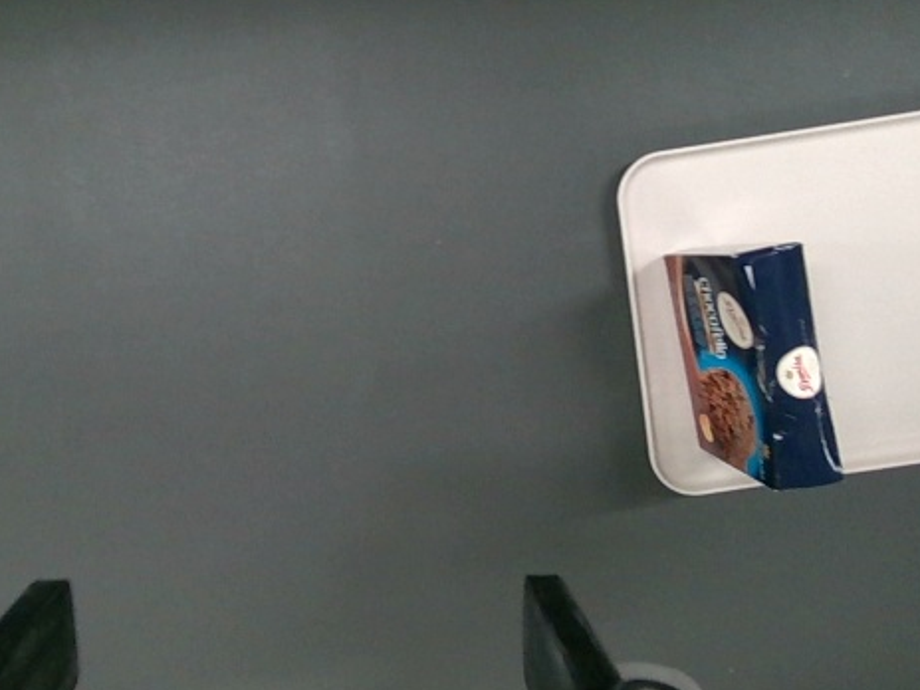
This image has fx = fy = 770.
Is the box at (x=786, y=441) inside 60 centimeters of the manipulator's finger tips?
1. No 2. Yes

2

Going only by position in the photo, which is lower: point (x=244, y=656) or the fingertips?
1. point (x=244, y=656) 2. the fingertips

1

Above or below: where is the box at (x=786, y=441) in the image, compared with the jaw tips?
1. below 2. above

2

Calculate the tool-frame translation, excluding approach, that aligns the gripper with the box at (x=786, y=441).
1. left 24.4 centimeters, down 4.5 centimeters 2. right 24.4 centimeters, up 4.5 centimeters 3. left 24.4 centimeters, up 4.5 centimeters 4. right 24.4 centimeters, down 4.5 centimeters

4

